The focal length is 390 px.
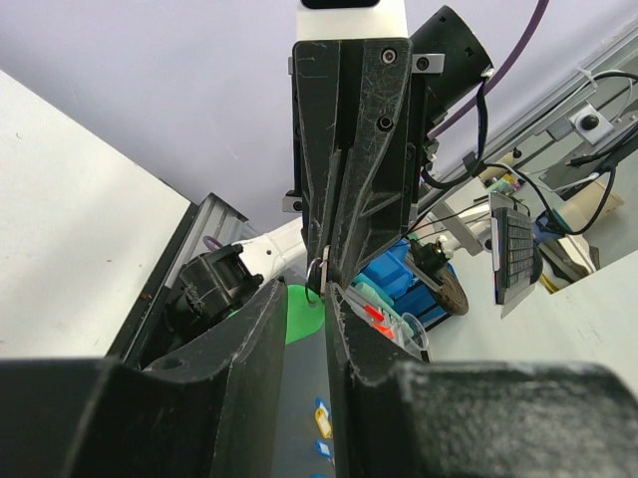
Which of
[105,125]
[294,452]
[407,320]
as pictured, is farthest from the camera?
[407,320]

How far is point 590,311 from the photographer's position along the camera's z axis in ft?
6.857

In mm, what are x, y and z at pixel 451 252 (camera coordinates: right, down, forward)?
(489, 33, 1427)

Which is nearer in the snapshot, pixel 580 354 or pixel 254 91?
pixel 254 91

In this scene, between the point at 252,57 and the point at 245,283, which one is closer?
the point at 245,283

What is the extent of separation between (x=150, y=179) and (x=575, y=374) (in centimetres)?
72.6

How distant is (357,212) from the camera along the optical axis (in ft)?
0.554

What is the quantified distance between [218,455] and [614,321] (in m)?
2.487

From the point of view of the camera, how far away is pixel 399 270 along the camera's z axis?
1077 mm

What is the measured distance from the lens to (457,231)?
0.792 metres

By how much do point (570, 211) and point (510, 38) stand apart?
2.515 meters

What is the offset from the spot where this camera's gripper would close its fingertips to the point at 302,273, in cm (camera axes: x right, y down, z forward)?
(-2.5, 4.6, 68.3)

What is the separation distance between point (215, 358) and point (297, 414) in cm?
57.5

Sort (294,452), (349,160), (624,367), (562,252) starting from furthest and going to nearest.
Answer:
(562,252) > (624,367) > (294,452) > (349,160)

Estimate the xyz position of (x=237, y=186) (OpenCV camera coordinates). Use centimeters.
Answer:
(-15.3, -10.9, 75.6)

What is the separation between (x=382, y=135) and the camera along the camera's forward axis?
0.582 feet

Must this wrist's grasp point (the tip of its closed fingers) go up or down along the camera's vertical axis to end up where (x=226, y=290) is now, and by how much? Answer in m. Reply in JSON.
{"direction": "down", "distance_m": 0.037}

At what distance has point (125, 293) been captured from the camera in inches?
20.27

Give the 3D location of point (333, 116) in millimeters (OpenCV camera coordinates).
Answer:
(8, -60, 184)

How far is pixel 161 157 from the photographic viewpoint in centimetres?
72.1

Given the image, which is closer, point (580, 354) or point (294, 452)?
point (294, 452)

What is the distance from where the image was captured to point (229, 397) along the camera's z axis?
6.1 centimetres

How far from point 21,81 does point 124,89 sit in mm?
170

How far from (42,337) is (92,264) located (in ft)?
0.381

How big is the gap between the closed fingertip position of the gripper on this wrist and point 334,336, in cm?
5.6

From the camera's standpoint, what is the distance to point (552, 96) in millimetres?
608

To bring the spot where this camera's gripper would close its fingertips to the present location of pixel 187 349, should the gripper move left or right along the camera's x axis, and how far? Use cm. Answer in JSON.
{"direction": "left", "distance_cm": 2.3}
